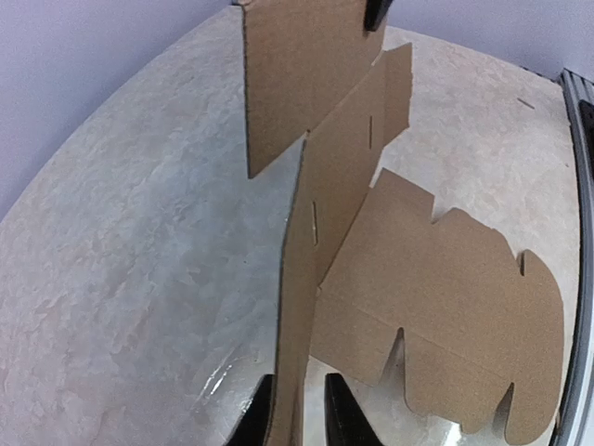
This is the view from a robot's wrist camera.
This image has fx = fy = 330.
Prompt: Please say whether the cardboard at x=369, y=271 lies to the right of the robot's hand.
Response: Yes

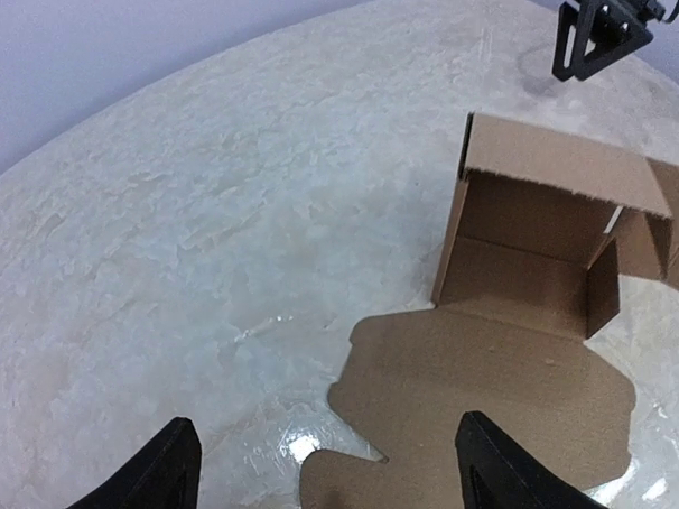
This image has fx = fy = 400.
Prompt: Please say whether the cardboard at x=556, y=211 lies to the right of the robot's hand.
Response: Yes

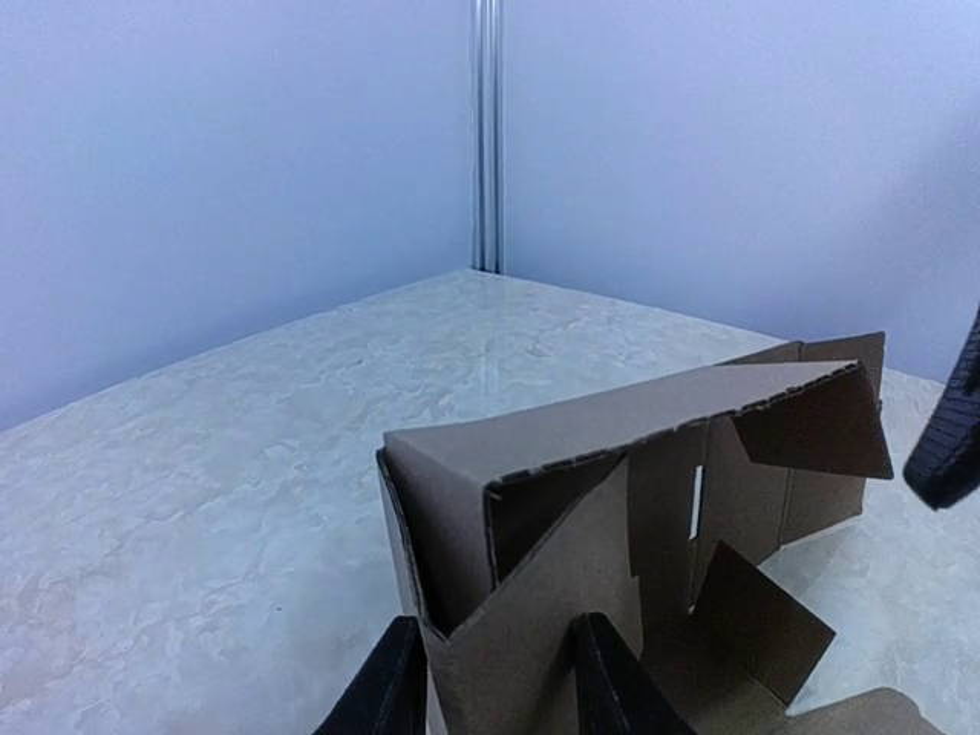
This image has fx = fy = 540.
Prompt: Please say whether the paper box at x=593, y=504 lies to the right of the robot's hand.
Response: Yes

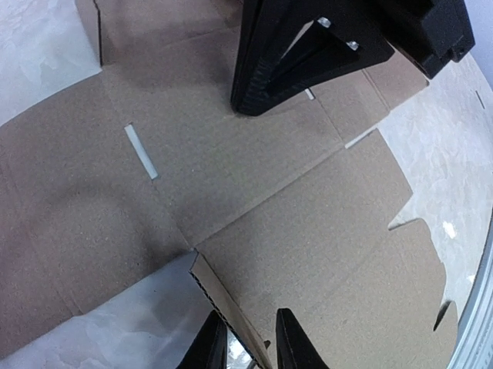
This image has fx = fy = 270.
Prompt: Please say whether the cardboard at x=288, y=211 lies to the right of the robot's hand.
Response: Yes

